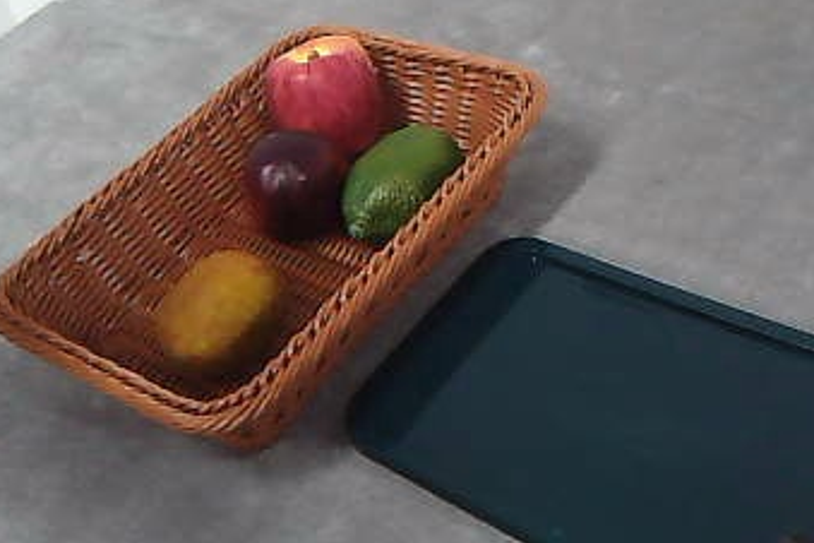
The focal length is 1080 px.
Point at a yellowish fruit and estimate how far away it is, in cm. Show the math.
Position in the image: (219, 306)
Edge pixels: (171, 363), (271, 263)
Span in pixels = √((271 − 171)² + (363 − 263)²) = 141 px
Real span ≈ 7.1 cm
Depth = focal length × real span ÷ span in pixels = 1080 × 7.1 ÷ 141 = 54.4 cm
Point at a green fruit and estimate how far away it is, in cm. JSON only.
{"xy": [399, 178], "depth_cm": 57.4}
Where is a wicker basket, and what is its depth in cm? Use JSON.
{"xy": [106, 255], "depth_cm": 61.1}
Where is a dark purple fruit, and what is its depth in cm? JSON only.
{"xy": [294, 178], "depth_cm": 58.8}
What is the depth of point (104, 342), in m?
0.60
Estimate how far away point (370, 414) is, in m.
0.54
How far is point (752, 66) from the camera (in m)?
0.68
